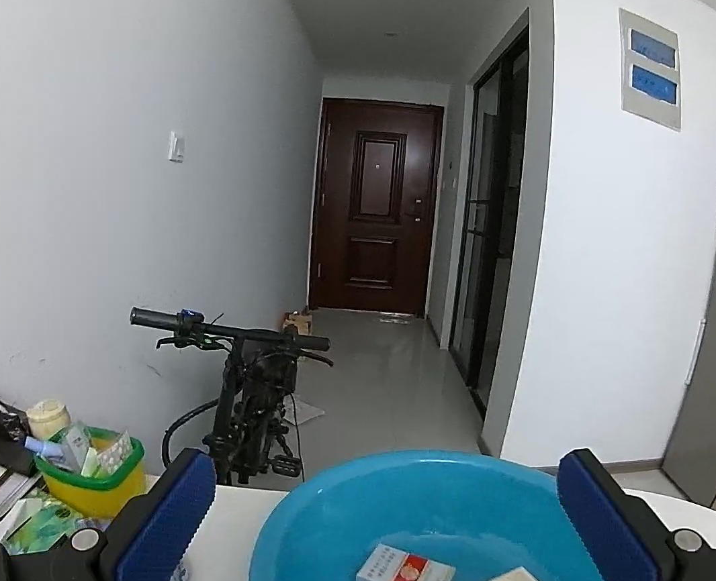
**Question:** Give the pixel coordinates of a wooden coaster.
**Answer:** wooden coaster not found

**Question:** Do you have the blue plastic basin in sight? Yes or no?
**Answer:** yes

